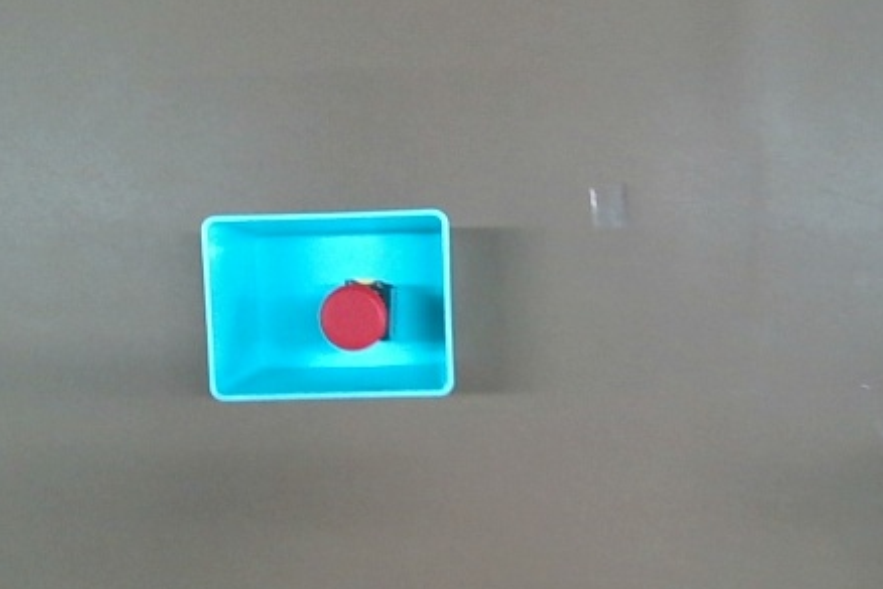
| the red button depth value | 44.7 centimetres |
| estimated width of the red button | 3.8 centimetres |
